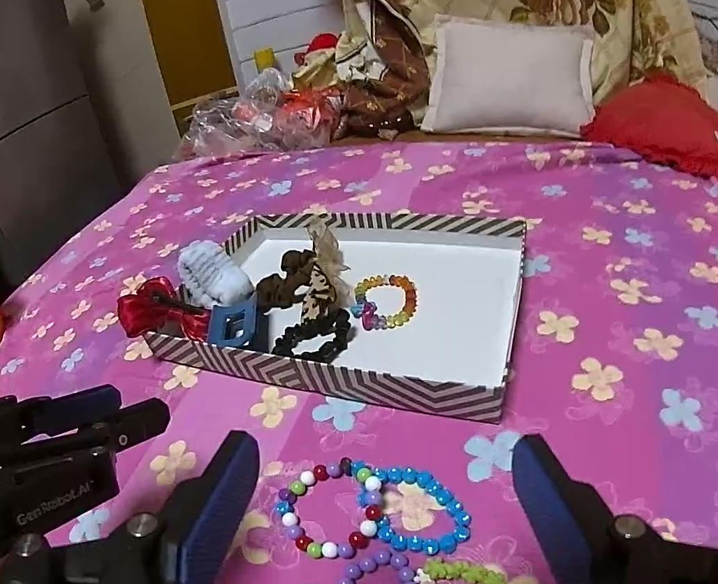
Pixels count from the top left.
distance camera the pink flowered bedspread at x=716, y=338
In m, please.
0.271

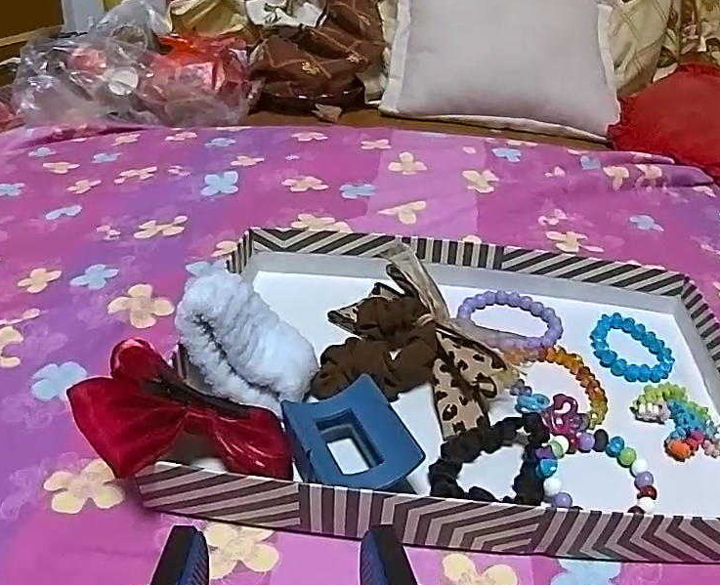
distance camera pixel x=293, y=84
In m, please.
0.925

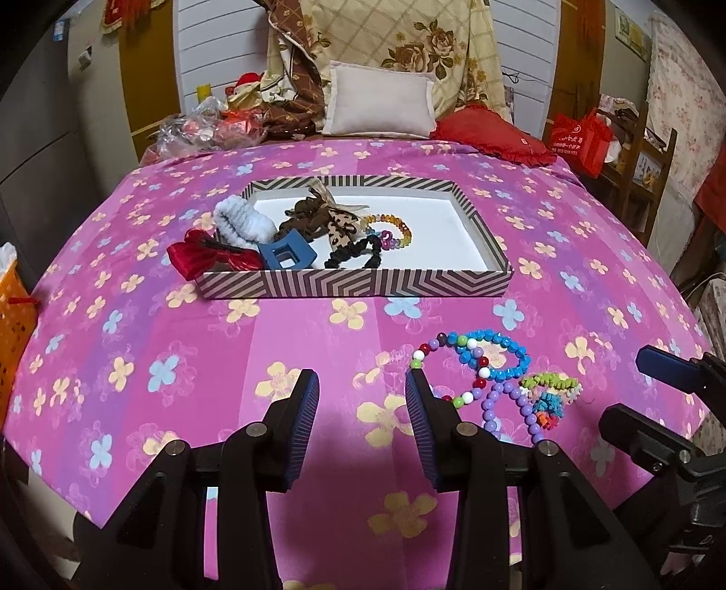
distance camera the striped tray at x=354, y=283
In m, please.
0.259

